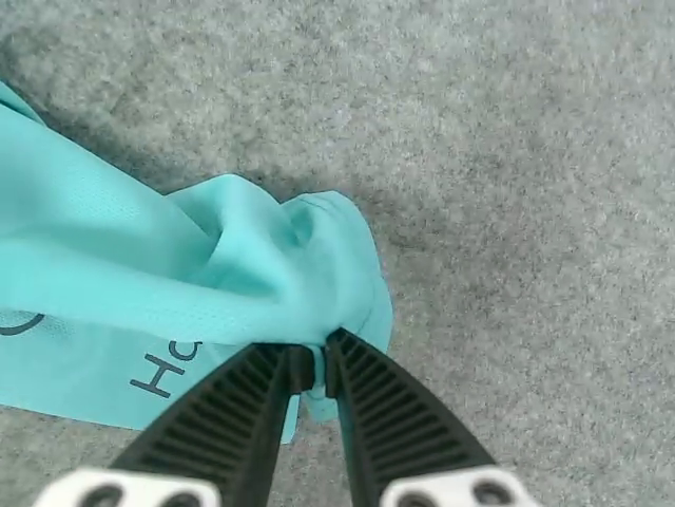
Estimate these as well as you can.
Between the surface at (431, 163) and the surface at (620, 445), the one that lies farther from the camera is the surface at (620, 445).
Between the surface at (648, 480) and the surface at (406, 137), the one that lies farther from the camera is the surface at (648, 480).
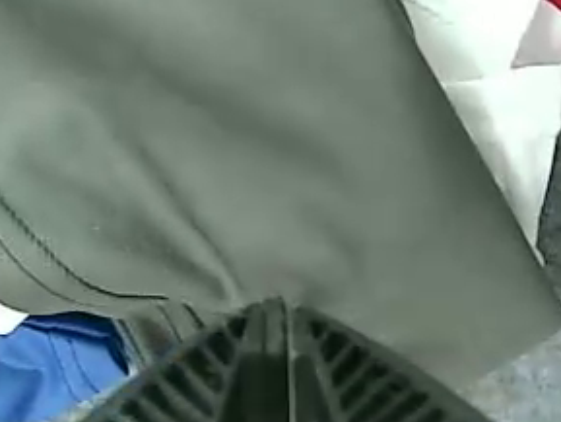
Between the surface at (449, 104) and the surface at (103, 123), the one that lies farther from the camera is the surface at (103, 123).
